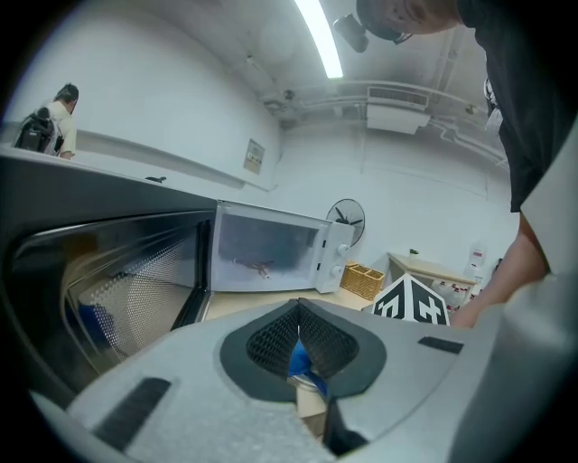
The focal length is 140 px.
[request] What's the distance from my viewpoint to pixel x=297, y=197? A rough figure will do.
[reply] The camera is 104 inches from pixel x=297, y=197.
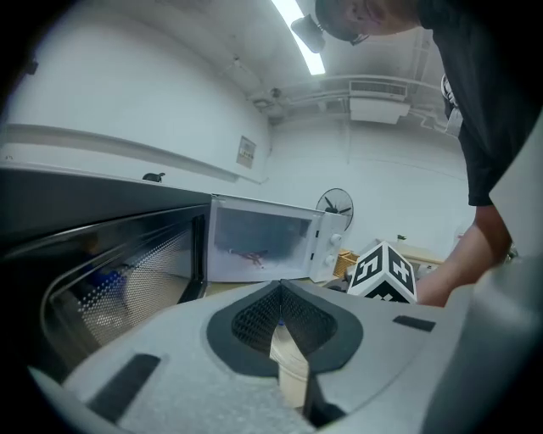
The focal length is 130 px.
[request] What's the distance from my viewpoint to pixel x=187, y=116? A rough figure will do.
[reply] The camera is 49 inches from pixel x=187, y=116.
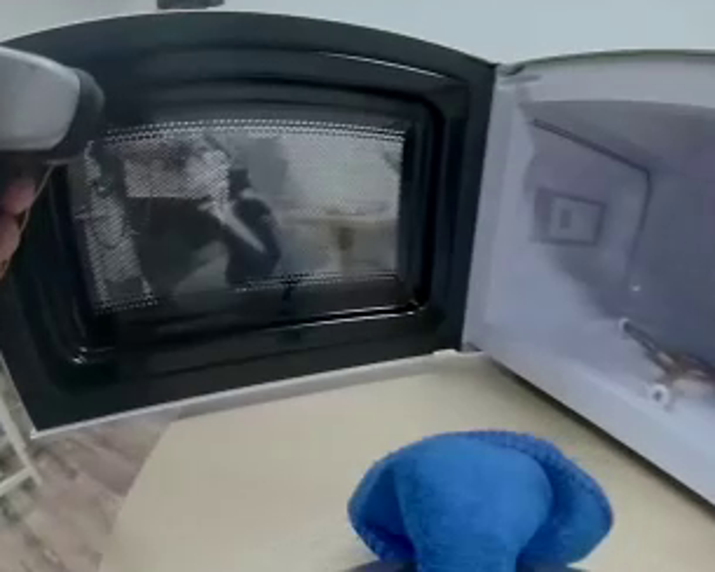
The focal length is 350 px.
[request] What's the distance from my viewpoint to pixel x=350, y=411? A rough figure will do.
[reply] The camera is 10 inches from pixel x=350, y=411.
